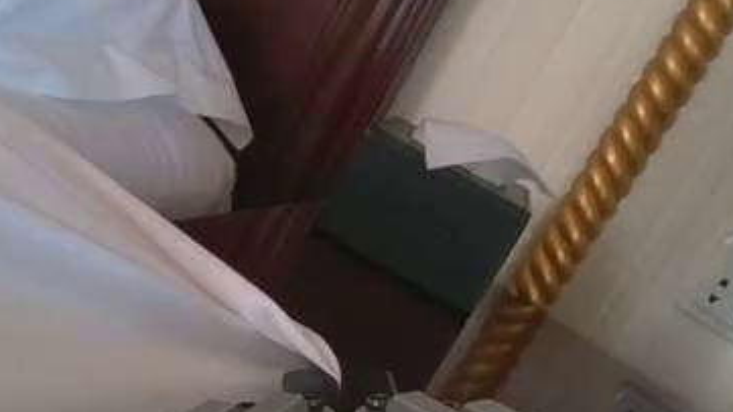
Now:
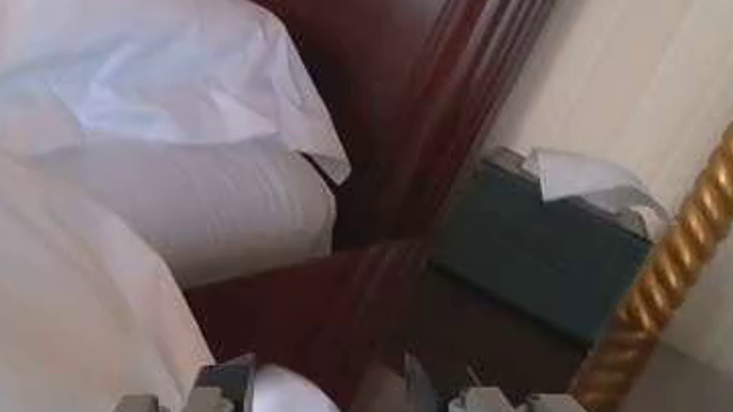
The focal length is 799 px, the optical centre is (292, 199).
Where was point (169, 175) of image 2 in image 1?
[53, 131]
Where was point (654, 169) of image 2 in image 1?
[550, 146]
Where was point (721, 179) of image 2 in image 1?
[611, 159]
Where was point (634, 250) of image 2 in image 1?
[514, 222]
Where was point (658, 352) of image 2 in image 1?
[545, 326]
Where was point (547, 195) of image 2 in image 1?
[431, 164]
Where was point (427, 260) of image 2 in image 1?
[315, 227]
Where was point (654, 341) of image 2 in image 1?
[541, 316]
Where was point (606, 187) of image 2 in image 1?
[489, 159]
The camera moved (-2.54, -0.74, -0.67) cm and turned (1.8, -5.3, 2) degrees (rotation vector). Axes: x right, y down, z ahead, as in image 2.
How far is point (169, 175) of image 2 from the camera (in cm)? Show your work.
Same point in image 1: (53, 131)
Lens distortion: small
Corrected for the turn = (53, 131) rotated by (-1.8, 5.3, -2) degrees = (130, 164)
Parallax in x = 130 - 169 = -39 px
Pixels from centre = 130 - 292 = -162 px
Depth = (focal length * move right - pixels from centre * move ahead) / parallax = (799 * (-2.54) - (-162) * (-0.67)) / (-39) = (-2029.46 - 108.54) / (-39) = -2138 / (-39) = 54.8 cm
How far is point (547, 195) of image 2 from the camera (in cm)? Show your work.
Same point in image 1: (431, 164)
Lens distortion: small
Corrected for the turn = (431, 164) rotated by (-1.8, 5.3, -2) degrees = (508, 182)
Parallax in x = 508 - 547 = -39 px
Pixels from centre = 508 - 292 = 216 px
Depth = (focal length * move right - pixels from centre * move ahead) / parallax = (799 * (-2.54) - 216 * (-0.67)) / (-39) = (-2029.46 - (-144.72)) / (-39) = -1884.74 / (-39) = 48.3 cm
